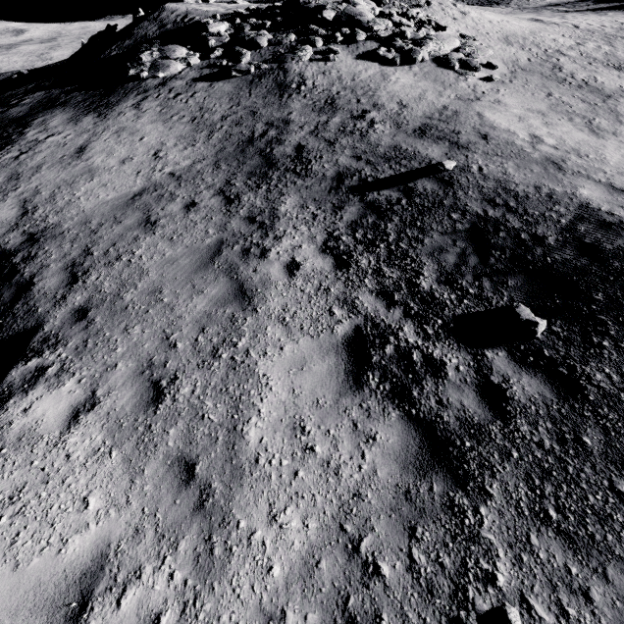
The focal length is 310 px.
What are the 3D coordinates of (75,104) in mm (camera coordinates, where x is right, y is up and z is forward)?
(-10448, 9145, 13880)

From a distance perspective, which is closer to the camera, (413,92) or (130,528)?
(130,528)

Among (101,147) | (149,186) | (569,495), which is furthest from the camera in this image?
(101,147)

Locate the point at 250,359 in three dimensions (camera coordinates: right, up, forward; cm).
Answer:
(-95, -74, 484)

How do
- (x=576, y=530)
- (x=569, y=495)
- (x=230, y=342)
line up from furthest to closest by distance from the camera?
1. (x=230, y=342)
2. (x=569, y=495)
3. (x=576, y=530)

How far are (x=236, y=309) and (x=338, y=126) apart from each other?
28.7 feet

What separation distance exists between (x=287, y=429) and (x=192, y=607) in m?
1.86

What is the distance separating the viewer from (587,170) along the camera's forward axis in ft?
27.3

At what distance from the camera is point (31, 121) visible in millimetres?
12937

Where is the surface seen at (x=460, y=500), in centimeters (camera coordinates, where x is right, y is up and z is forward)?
(161, -205, 340)

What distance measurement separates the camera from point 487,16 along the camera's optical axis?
2100 cm

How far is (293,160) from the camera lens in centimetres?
976

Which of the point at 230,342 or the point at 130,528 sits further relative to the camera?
the point at 230,342

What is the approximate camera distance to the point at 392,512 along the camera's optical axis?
3370 millimetres

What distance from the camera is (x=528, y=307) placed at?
5527 mm

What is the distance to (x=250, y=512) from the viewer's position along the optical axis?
11.2 feet

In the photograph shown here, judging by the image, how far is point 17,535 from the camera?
3304 mm

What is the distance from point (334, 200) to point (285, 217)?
1.46 meters

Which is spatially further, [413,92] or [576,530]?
[413,92]

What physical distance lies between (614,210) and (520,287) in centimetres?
334

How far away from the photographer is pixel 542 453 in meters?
3.69

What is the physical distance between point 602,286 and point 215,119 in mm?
13087

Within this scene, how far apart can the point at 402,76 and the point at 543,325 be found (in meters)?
14.0
